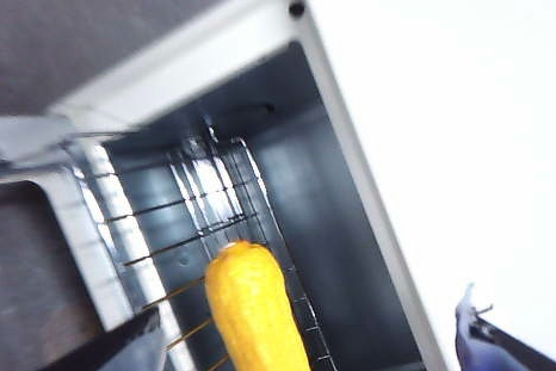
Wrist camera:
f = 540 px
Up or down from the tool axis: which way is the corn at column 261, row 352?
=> down
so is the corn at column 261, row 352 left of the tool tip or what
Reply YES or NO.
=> YES.
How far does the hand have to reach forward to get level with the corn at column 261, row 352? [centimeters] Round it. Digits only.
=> 13
